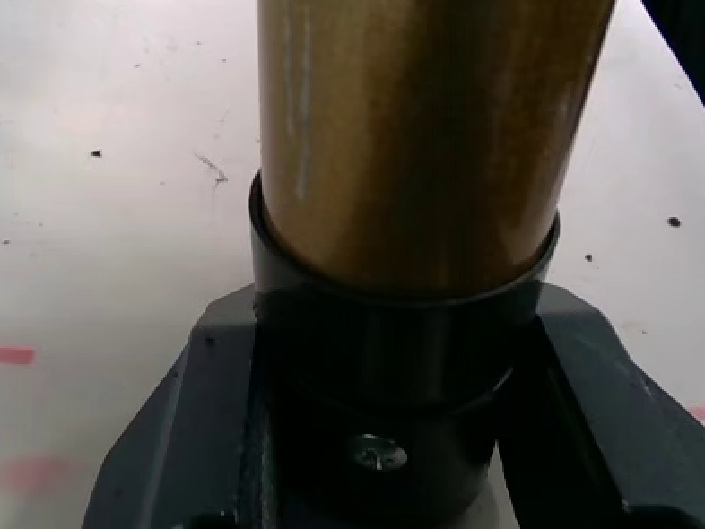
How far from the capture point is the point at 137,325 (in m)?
0.105

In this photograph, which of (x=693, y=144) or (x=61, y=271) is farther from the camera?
(x=693, y=144)

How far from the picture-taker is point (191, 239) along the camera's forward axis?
0.118m

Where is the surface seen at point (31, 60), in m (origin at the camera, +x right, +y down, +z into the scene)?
(-0.068, -0.043, 0.144)

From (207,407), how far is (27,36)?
122 millimetres

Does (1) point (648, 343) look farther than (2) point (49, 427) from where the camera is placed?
Yes

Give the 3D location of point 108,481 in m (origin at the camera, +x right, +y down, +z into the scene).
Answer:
(-0.021, 0.019, 0.061)

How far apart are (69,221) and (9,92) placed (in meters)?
0.040

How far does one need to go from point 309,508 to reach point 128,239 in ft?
0.178

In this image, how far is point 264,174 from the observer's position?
2.60 inches

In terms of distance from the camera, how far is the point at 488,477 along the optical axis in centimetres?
9.5

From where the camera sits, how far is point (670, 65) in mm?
175

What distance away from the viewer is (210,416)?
6.2 cm

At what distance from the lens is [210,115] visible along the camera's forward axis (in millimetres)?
140

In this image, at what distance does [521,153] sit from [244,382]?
3.2 cm

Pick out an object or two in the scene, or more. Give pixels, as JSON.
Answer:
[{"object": "bronze cylinder", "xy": [436, 29]}]

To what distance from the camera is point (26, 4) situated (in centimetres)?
15.7
